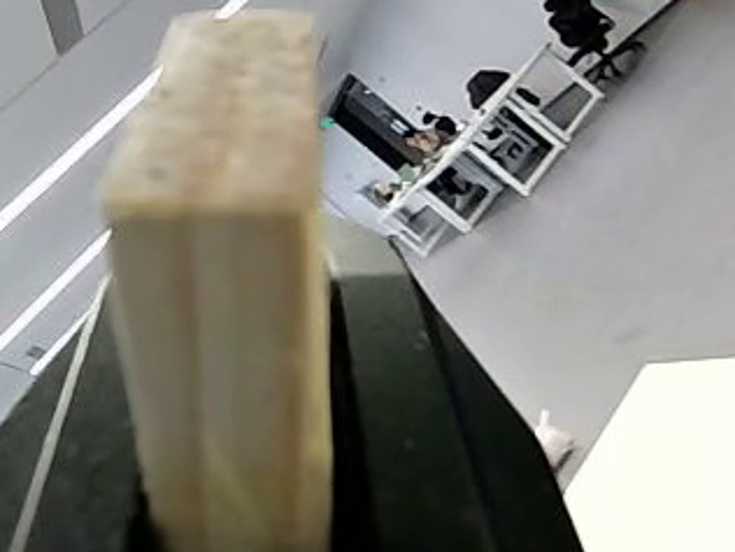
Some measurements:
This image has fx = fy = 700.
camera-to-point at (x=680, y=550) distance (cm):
60.3
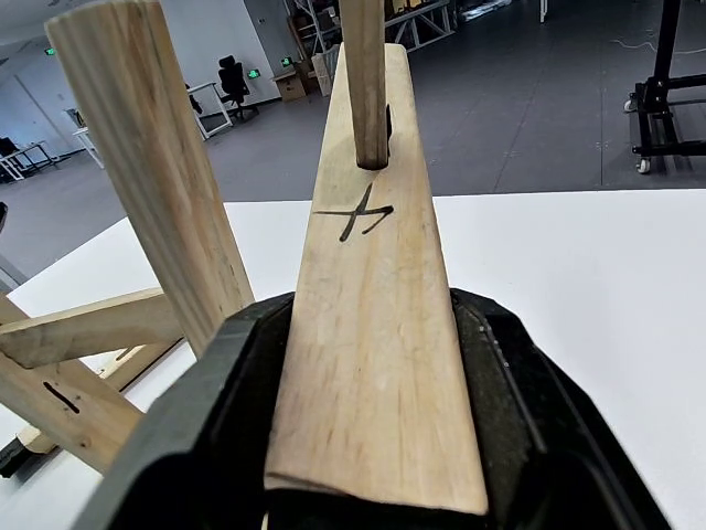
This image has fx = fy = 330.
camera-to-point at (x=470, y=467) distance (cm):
6.4
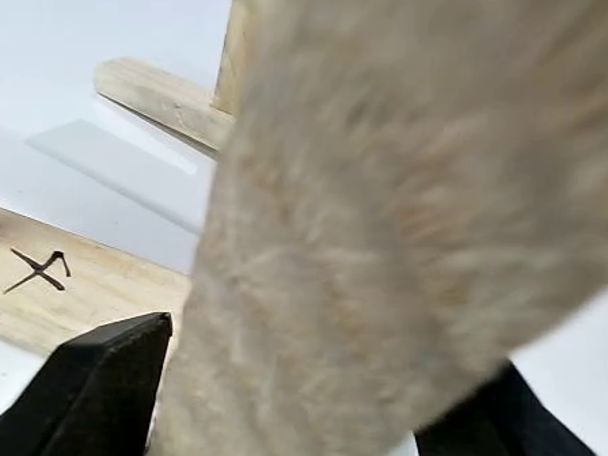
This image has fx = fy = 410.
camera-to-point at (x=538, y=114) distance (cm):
5.0
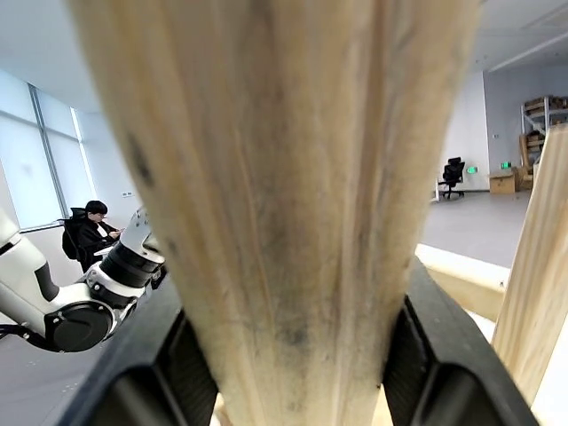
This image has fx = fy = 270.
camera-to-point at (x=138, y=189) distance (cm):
4.7
